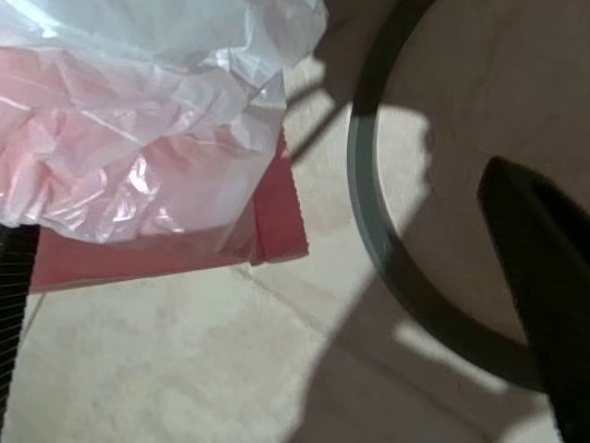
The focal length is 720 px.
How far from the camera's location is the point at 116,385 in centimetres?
48.5

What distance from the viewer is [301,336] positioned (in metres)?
0.439

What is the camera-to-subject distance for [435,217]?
1.285ft

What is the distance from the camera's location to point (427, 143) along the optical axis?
37.9 centimetres

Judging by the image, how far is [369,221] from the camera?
397 mm

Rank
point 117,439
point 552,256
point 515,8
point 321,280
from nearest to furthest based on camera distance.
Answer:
point 552,256
point 515,8
point 321,280
point 117,439

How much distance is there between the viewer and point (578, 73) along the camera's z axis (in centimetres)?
35.1

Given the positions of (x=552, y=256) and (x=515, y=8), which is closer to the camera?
(x=552, y=256)

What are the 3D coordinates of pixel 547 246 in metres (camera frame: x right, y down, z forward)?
(0.034, 0.003, 0.104)

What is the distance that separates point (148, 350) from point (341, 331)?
0.424 feet

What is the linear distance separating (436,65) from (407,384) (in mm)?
185

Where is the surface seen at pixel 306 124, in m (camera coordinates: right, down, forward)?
(0.004, -0.053, 0.392)

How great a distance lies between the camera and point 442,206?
38.9cm

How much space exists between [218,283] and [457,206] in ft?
0.483

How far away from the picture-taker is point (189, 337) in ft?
1.496

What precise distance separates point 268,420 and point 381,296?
118 millimetres

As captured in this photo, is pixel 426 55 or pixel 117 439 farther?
pixel 117 439
